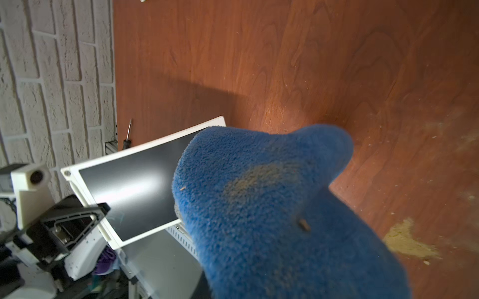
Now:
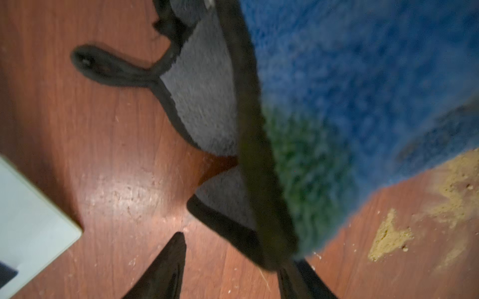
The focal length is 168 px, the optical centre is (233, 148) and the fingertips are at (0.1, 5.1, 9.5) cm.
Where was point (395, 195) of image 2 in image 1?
[412, 208]
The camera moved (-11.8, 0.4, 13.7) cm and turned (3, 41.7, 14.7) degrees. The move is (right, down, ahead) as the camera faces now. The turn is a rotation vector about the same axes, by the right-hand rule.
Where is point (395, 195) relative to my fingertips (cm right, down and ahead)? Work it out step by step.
Same point in image 1: (412, 208)
Lens distortion: small
Corrected for the turn = (412, 208) rotated by (-3, -41.7, -14.7) degrees = (256, 177)
Parallax in x = 256 - 395 = -139 px
Pixels from centre = 256 - 233 = 23 px
Depth = (focal length * move right - pixels from centre * move ahead) / parallax = (168 * (-11.8) - 23 * 13.7) / (-139) = (-1982.4 - 315.1) / (-139) = -2297.5 / (-139) = 16.5 cm
Right of the camera ≈ 15.9 cm
Down from the camera ≈ 4.4 cm
From the fingertips = (right, down, depth) - fingertips = (15.9, 4.4, 16.5) - (0.1, 5.1, 9.5) = (15.8, -0.7, 7.0) cm
Would closing now pinch that exact spot? no
